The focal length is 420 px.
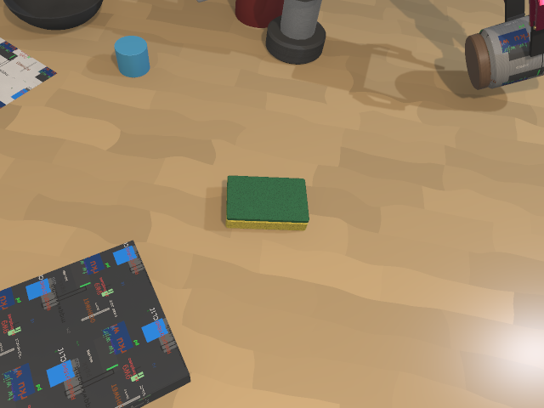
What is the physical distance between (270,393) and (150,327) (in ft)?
0.437

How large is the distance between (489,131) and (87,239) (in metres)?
0.591

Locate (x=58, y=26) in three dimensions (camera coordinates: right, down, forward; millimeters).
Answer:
(-341, -282, 644)

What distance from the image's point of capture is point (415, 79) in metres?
0.715

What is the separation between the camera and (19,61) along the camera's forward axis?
0.627m

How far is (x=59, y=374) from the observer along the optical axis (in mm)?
362

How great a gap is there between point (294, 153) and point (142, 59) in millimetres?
272

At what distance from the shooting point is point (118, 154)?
54.9 centimetres

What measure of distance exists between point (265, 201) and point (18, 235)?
0.954 ft

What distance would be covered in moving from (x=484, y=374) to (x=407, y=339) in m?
0.081

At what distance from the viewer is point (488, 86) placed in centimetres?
65.8

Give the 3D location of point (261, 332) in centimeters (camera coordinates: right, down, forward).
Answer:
(-1.2, 13.5, 44.1)

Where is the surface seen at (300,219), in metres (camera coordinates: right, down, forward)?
(0.032, 0.019, 0.498)

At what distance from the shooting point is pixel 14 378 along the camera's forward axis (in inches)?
13.95

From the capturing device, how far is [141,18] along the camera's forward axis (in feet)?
2.382

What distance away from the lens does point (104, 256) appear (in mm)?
431

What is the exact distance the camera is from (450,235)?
1.783ft

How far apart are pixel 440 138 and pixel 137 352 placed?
51.1 centimetres
